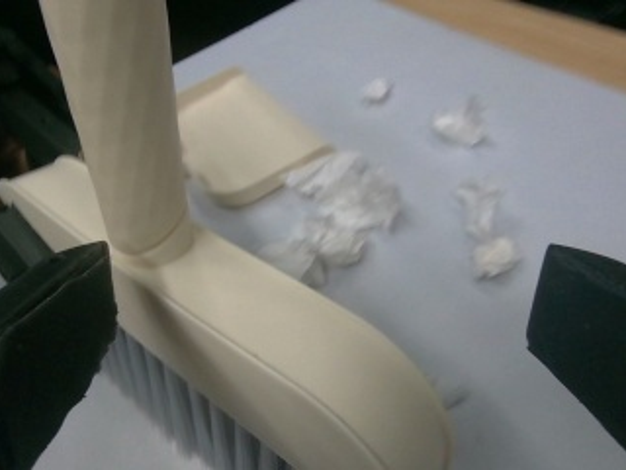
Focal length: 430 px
A string stretched from the dustpan at (245, 138) to point (104, 306) would measure 30.5cm.
Between the dustpan at (245, 138) and point (182, 63), the one that comes first in depth is the dustpan at (245, 138).
The distance from the camera to point (225, 69) comes out to 41.8cm.
In this photo, of point (2, 130) and point (104, 306), the one closer to the camera is point (104, 306).
As for point (507, 265) and point (278, 30), the farther away is point (278, 30).
Point (233, 181) has a depth from the camera of 33.3cm.
